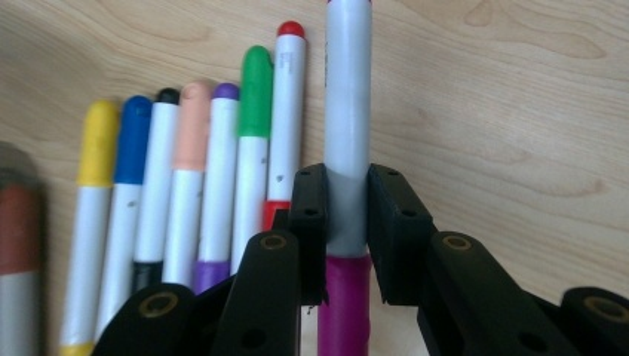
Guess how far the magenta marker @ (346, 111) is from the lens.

About 3.8 inches.

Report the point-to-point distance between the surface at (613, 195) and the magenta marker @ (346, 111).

About 5.4 inches.

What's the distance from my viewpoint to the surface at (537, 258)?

About 5.8 inches.

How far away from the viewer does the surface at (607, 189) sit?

About 5.7 inches.

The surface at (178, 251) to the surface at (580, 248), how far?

About 7.4 inches.

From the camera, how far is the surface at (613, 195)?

About 5.7 inches.

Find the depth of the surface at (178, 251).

About 6.3 inches.

